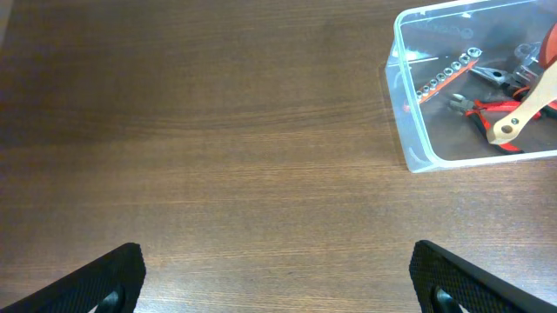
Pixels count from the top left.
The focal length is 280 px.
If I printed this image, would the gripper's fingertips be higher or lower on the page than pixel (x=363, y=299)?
higher
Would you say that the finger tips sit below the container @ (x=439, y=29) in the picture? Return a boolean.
true
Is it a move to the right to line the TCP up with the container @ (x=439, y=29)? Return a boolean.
true
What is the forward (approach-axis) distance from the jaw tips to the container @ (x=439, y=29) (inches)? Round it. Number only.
12
